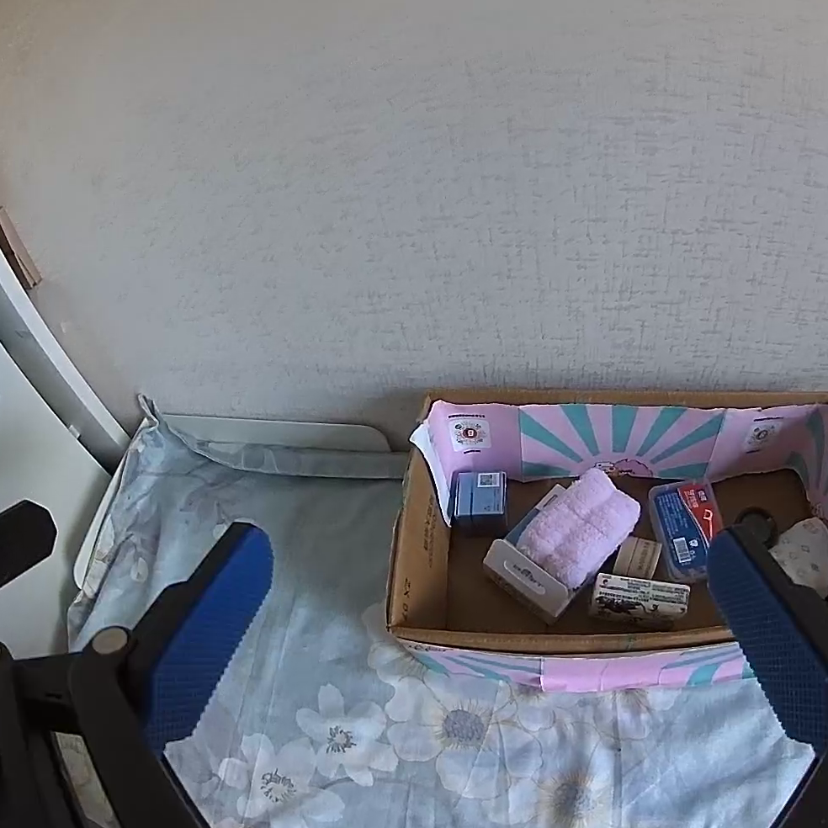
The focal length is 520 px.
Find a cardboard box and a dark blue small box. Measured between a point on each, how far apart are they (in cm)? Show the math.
Cardboard box: pixel (419, 566), depth ≈ 29.0 cm
Dark blue small box: pixel (479, 501), depth ≈ 35.6 cm
Offset across the image ≈ 4.2 cm
Depth offset = 35.6 - 29.0 = 6.6 cm
Distance = √(offset across the image² + depth offset²) = √(4.2² + 6.6²) = 7.8 cm
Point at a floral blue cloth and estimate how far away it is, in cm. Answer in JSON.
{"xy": [453, 734], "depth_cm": 28.8}
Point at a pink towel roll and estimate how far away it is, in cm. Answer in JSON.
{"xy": [582, 523], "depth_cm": 32.0}
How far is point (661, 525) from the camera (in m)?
0.347
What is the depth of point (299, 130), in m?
0.245
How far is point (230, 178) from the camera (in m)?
0.263
